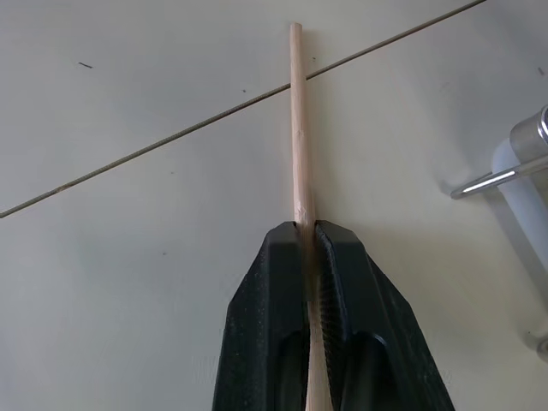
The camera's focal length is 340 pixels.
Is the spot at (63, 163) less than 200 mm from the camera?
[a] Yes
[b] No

[a]

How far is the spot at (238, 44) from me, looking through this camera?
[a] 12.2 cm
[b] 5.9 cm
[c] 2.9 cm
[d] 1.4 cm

[a]

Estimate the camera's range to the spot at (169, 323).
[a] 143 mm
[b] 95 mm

[b]

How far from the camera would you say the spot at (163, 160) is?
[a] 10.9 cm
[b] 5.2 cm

[a]

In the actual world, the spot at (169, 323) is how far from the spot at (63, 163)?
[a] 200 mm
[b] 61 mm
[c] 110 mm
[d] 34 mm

[b]

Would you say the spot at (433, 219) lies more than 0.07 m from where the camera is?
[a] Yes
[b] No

[a]

